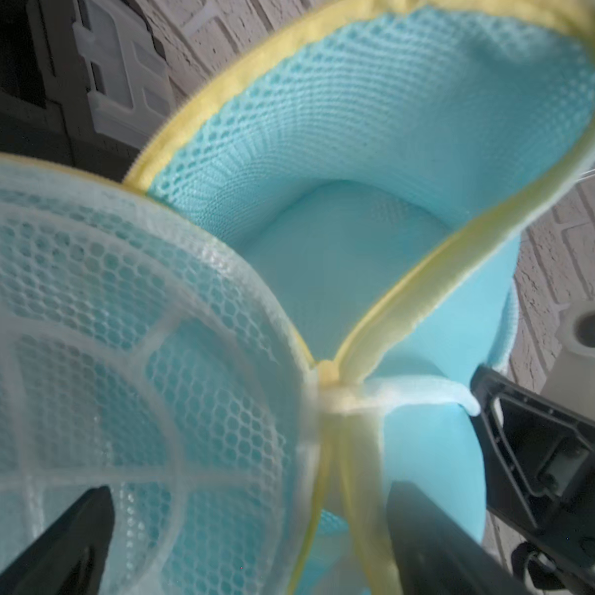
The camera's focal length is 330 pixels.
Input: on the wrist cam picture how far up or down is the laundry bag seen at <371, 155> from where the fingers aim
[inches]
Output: Up 3.2 inches.
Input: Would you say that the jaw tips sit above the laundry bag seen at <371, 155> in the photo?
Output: No.
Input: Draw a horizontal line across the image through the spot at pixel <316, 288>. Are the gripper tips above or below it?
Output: Below.
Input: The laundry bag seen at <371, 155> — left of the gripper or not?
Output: No.
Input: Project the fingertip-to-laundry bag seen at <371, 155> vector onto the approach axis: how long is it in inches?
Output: About 2.1 inches.
